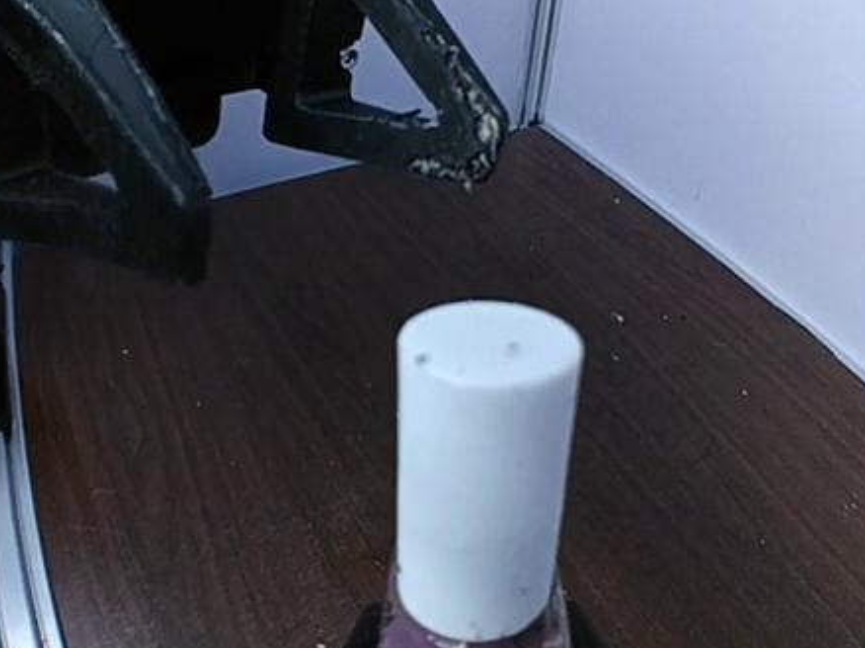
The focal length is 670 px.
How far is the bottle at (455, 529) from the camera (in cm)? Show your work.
Actual size ≈ 1.5 cm
Opposite edges: (397, 528), (557, 532)
Size in pixels = √((557 - 397)² + (532 - 528)²) = 160 px
Distance from the camera = focal length · actual size / size in pixels = 670 · 1.5 / 160 = 6.3 cm
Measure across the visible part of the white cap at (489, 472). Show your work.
Actual size ≈ 1.5 cm
Opposite edges: (399, 472), (565, 472)
Size in pixels = 565 - 399 = 166 px
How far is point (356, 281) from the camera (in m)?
0.633
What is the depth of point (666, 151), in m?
0.783
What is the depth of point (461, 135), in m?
0.121
